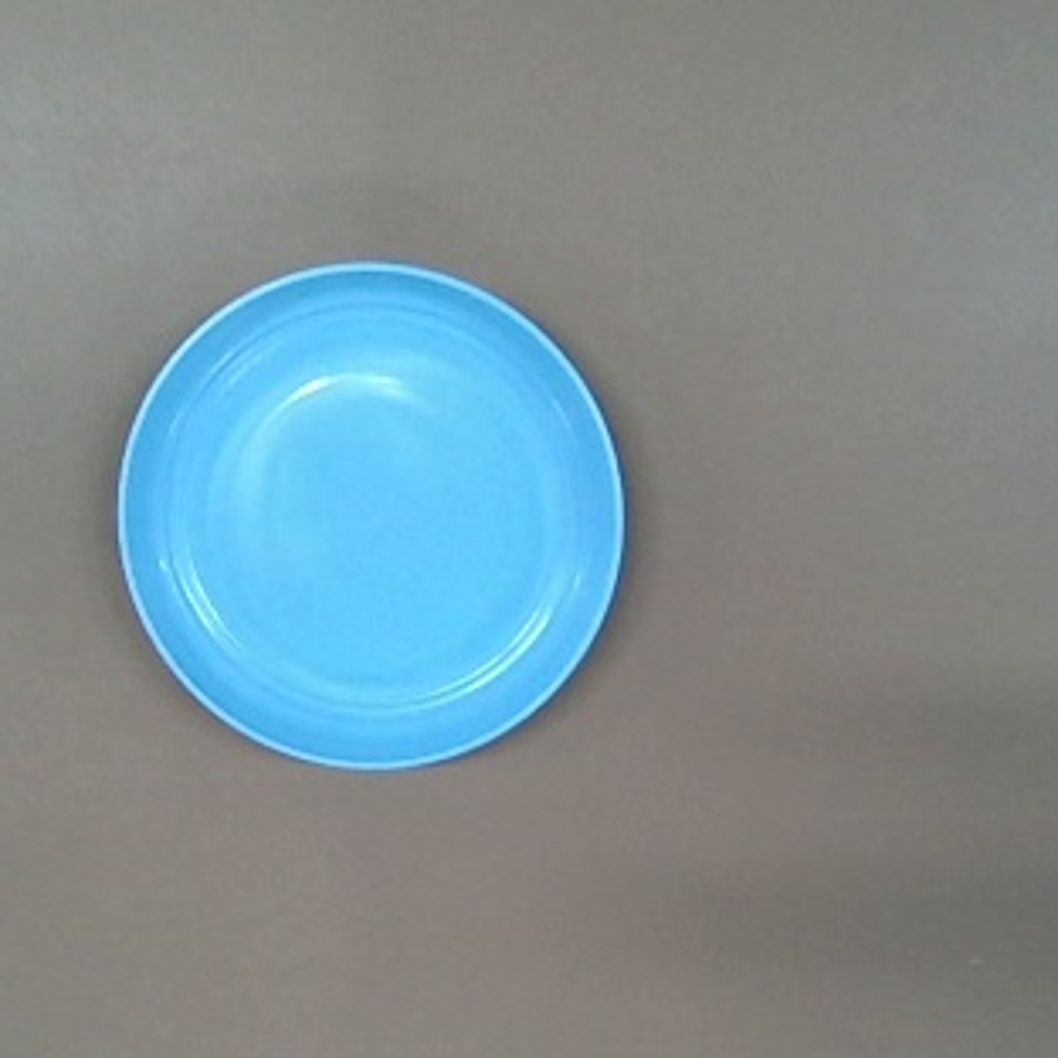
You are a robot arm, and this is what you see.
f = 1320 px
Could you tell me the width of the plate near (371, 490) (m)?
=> 0.200 m
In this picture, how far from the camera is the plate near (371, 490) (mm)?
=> 535 mm
